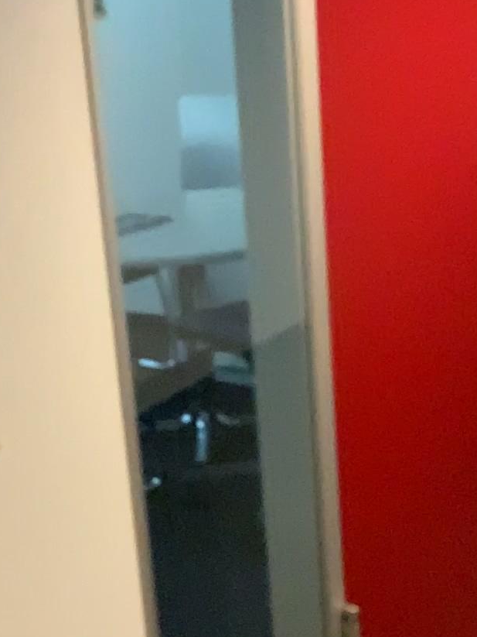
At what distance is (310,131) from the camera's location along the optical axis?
181 centimetres

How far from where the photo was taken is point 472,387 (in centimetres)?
246

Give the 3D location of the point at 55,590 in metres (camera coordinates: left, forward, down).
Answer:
(0.21, 1.38, 0.31)

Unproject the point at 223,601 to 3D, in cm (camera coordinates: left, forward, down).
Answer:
(4, 310, 71)

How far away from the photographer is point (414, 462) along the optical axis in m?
2.26

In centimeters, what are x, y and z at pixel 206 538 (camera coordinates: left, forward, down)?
(9, 342, 61)

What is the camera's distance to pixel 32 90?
1277 mm

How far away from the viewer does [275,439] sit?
1.90 meters

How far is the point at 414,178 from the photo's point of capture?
2.15m

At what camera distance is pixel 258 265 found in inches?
71.4

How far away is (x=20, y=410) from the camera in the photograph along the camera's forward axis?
51.2 inches

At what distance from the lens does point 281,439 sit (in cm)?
190
